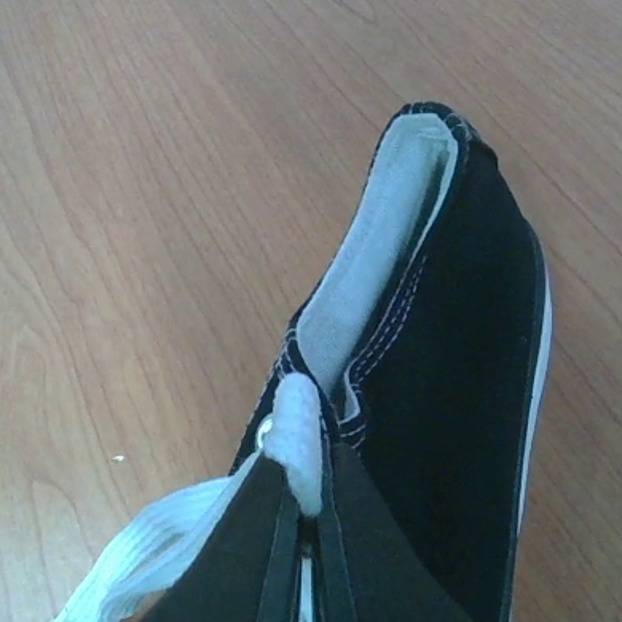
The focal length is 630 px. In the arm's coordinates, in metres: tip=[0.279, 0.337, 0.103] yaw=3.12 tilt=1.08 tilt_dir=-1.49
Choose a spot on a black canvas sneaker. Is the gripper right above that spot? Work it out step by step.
Black canvas sneaker: pixel (364, 517)
Going straight down, the gripper lands at: (305, 478)
Offset right in the image ≈ 0.011 m
Offset up in the image ≈ -0.012 m
Image right, in the arm's axes = (cos(yaw), sin(yaw)) = (cos(3.12), sin(3.12)) = (-1.000, 0.022)
Image up, in the arm's axes = (-sin(yaw), cos(yaw)) = (-0.022, -1.000)
Move = offset right × image right + offset up × image up = 0.011 × (-1.000, 0.022) + (-0.012) × (-0.022, -1.000) = (-0.011, 0.012) m
New position = tip + move = (0.279, 0.337) + (-0.011, 0.012) = (0.268, 0.349) m
Length of the move = √((-0.011)² + 0.012²) = 0.016 m
Lined up (within 0.02 m)? 0.016 < 0.02, so yes
